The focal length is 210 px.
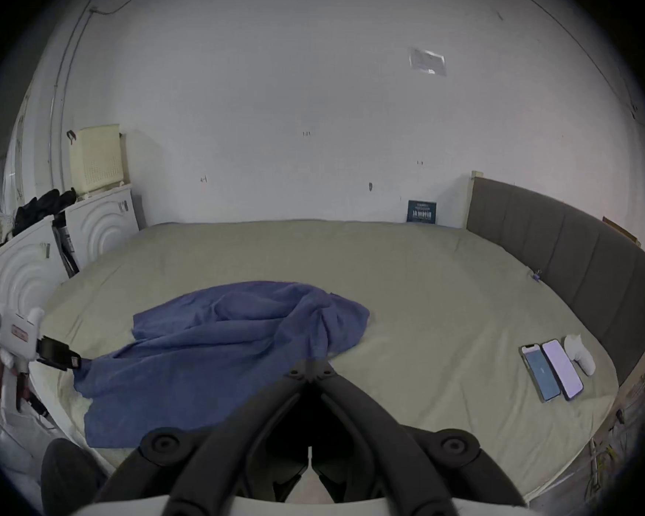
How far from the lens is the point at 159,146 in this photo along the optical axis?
98.6 cm

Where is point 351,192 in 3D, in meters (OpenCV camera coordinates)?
(0.158, -0.355, 1.099)

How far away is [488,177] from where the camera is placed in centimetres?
97.5

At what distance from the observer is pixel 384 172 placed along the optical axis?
1.043 metres

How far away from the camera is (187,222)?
121.2 centimetres

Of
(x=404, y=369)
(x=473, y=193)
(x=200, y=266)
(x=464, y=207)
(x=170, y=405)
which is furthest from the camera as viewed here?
(x=464, y=207)

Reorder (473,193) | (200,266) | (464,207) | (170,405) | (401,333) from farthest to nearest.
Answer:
(464,207), (473,193), (200,266), (401,333), (170,405)

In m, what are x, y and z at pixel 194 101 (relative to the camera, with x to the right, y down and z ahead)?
(-0.745, -0.951, 0.871)

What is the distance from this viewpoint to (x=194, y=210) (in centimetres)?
117.7

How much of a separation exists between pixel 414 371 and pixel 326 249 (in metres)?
0.505

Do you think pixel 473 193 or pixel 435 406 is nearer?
pixel 435 406

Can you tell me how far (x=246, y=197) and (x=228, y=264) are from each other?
651mm

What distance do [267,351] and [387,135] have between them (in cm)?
111.3

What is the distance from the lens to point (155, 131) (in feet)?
3.075

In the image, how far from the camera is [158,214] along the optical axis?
3.922 ft

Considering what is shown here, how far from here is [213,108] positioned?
0.900 meters

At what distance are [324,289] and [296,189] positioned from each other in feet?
2.498

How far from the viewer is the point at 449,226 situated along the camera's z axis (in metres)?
1.126

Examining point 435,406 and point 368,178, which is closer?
point 435,406

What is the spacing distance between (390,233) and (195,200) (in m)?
1.164

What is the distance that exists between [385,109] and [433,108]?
11.08 inches

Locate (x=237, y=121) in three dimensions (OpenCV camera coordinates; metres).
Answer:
(-0.458, -0.763, 0.942)
